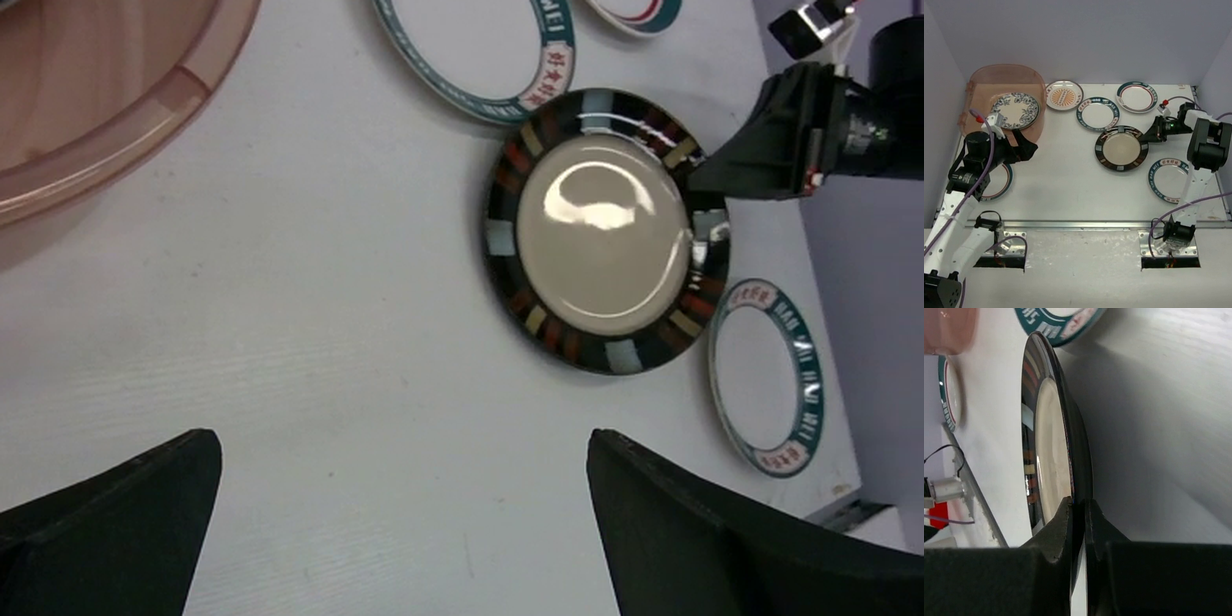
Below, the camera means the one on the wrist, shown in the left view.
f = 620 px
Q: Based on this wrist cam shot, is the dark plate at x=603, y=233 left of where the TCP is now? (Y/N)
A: N
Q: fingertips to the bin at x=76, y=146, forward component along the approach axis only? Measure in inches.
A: Close to 3.1in.
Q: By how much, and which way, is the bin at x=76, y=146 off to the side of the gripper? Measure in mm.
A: 94mm left, approximately.
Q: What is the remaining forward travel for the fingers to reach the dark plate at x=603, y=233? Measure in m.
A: The dark plate at x=603, y=233: 0.341m.
